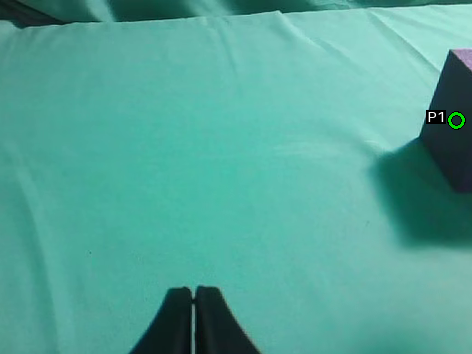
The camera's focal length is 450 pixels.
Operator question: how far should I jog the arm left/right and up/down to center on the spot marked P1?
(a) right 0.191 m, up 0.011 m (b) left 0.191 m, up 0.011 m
a
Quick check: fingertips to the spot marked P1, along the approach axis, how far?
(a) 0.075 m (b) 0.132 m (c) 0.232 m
c
